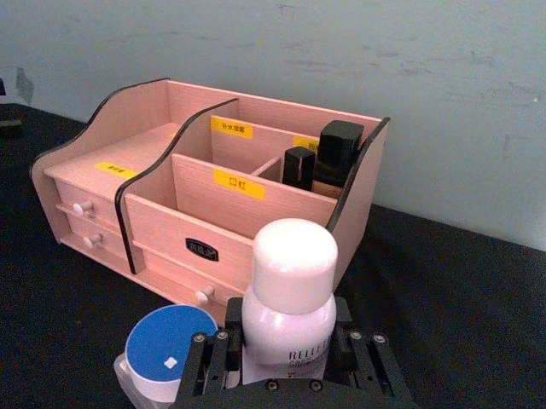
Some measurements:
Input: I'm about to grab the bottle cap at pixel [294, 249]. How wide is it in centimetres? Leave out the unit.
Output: 2.9
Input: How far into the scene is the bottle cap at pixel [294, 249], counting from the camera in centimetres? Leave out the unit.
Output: 12.0
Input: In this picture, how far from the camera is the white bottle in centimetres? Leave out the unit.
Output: 12.4
